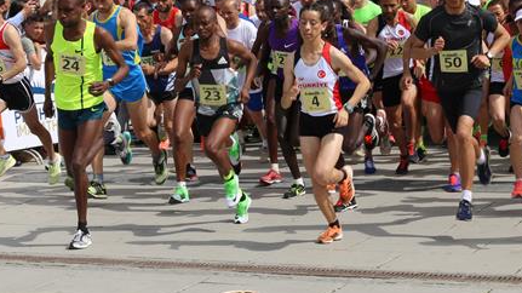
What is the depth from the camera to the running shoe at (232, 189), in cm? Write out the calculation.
Edges: (230, 171), (235, 206)
Real size across the line of sight ≈ 28.0 cm
Size in the image = √((235 − 230)² + (206 − 171)²) = 35 px
Focal length ≈ 1300 px
Distance = focal length × real size / size in the image = 1300 × 28.0 / 35 = 1040.0 cm
